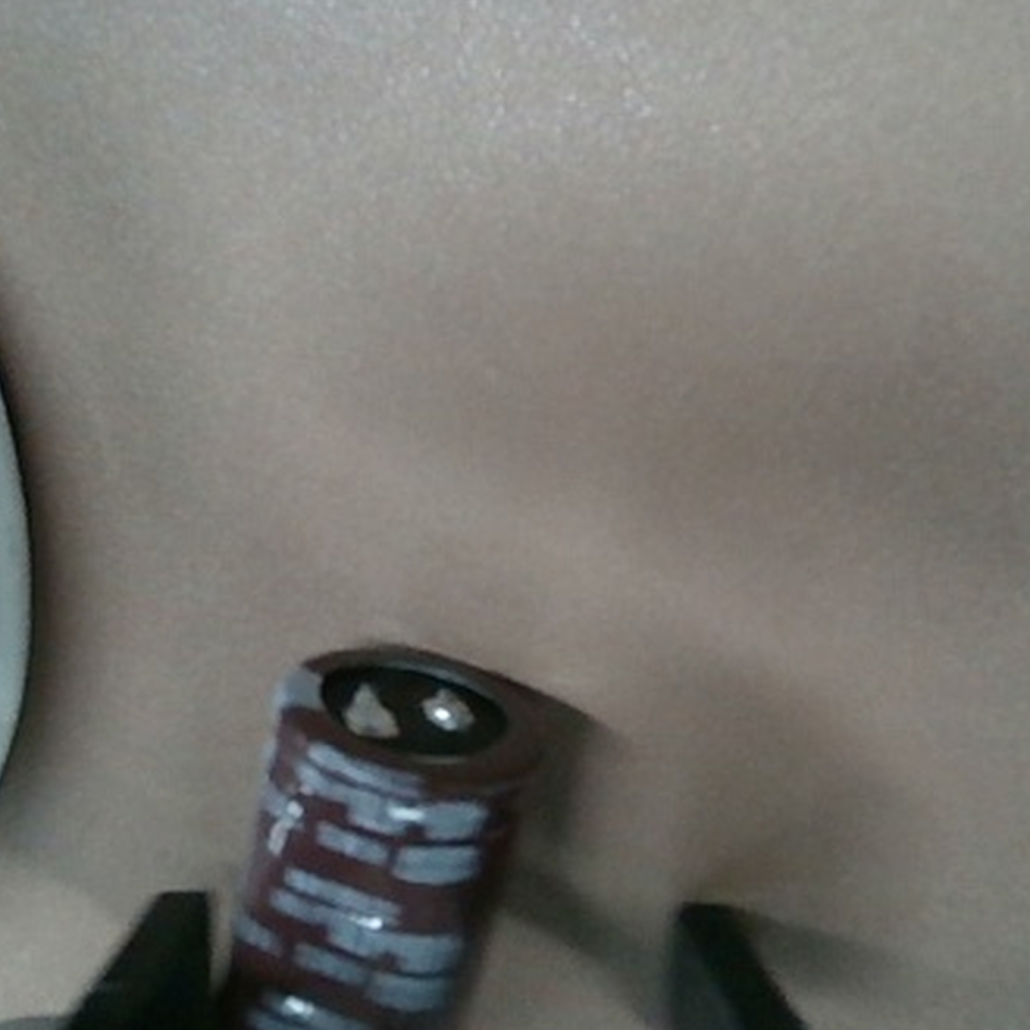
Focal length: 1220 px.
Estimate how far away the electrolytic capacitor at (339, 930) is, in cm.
13.7
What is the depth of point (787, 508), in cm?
13.2
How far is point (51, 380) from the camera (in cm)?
14.8
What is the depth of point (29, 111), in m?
0.139
